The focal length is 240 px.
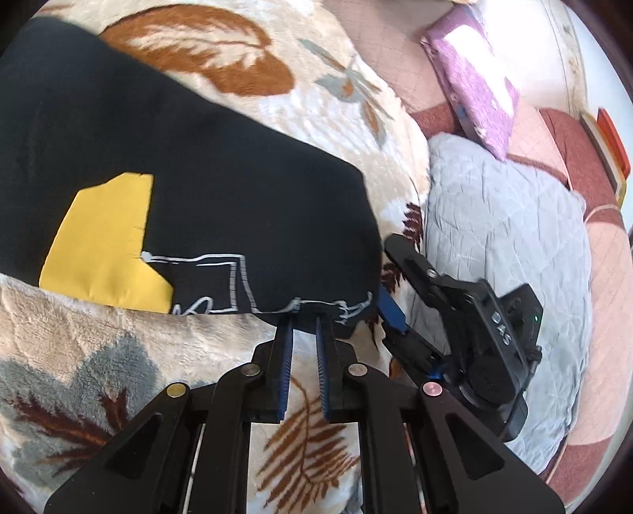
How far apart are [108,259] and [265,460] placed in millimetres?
164

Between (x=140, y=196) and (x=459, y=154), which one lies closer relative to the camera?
(x=140, y=196)

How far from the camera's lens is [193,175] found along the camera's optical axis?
10.2 centimetres

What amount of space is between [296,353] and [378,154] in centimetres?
22.4

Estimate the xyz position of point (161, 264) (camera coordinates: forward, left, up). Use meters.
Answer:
(0.091, 0.061, -0.002)

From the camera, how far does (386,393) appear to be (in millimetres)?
61

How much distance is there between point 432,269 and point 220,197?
128 millimetres

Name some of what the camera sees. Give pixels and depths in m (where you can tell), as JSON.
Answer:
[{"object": "cream leaf-patterned blanket", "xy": [99, 356]}, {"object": "purple pillow", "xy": [470, 75]}, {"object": "grey quilt", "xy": [506, 253], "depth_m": 0.242}, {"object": "black pants", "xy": [178, 169], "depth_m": 0.098}]

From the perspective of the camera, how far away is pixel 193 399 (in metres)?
0.06

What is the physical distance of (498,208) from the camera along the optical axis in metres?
0.26

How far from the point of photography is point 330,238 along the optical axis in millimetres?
148

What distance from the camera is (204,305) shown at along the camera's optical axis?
0.10 m

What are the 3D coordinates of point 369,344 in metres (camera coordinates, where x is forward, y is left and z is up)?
(0.220, -0.063, -0.083)

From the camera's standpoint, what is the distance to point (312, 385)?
0.17m

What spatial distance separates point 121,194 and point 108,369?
0.08 metres

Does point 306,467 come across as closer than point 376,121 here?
Yes

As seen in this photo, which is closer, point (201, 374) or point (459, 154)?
point (201, 374)

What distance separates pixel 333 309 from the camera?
14.0 cm
